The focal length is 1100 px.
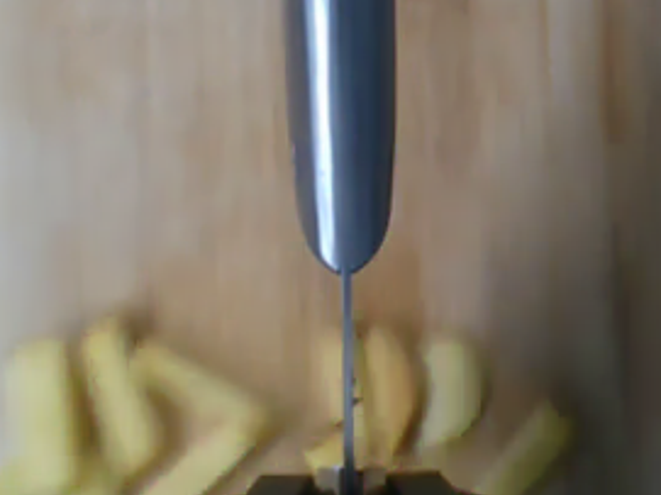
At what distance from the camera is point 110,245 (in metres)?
0.325

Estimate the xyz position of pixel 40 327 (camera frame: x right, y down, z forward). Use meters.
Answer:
(-0.084, 0.023, 0.325)

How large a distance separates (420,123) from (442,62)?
0.063 feet

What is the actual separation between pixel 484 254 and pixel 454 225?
12 mm

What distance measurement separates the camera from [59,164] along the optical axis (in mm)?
324

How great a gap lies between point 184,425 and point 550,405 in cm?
10.7

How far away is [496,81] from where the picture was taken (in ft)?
1.061

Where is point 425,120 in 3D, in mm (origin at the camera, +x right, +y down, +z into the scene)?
(28, -38, 324)

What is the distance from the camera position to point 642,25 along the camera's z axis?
322 mm

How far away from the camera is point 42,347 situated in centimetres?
32.5

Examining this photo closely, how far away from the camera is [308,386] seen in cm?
32.5

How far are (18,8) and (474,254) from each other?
0.152m

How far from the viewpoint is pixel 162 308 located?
32.5cm

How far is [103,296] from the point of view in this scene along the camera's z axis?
32.5cm

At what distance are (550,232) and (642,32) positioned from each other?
0.066 meters

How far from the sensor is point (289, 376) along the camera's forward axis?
325mm

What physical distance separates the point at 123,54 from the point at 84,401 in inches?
4.00

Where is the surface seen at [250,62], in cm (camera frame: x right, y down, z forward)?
(-2.4, -5.5, 32.5)
